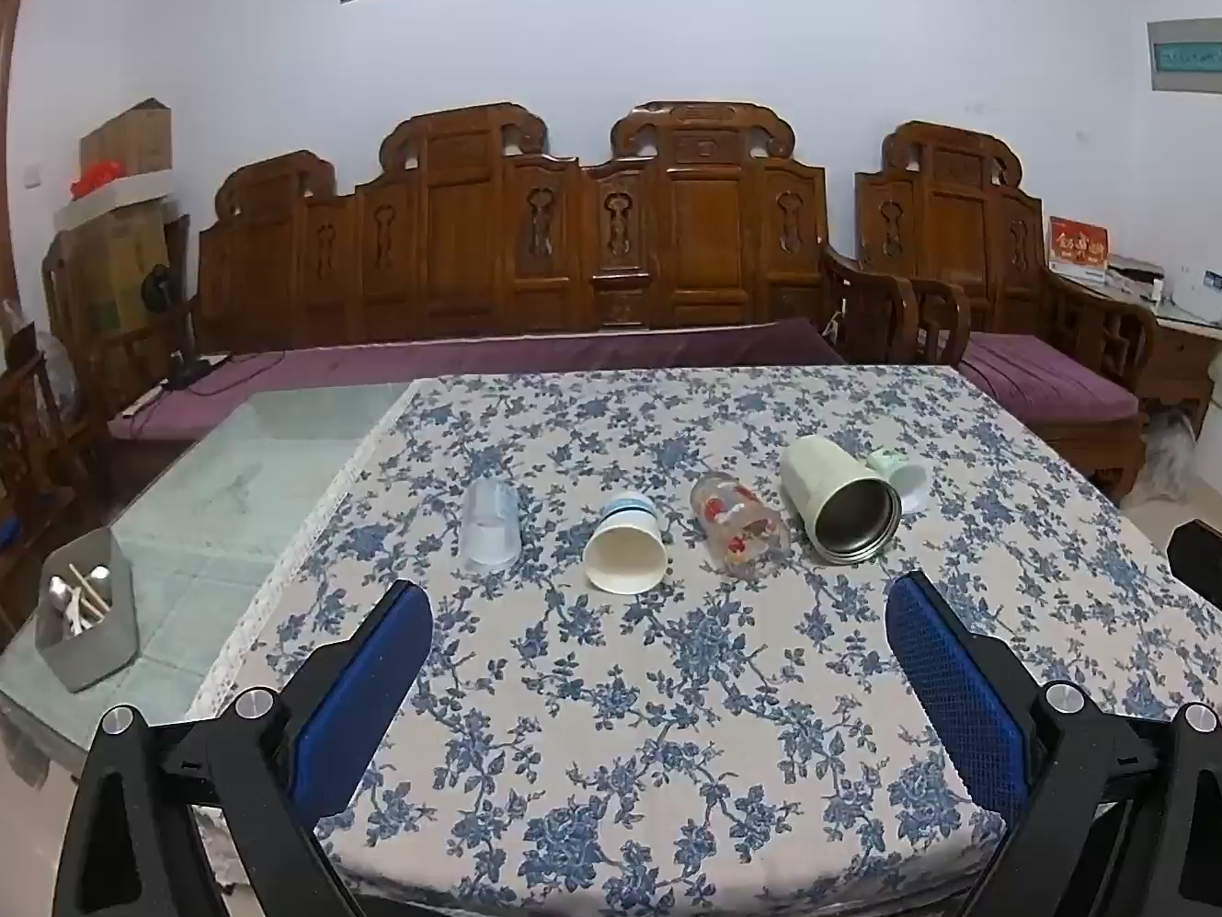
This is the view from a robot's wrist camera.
* **width (the white paper cup located at (623, 558)):** 2.6 in.
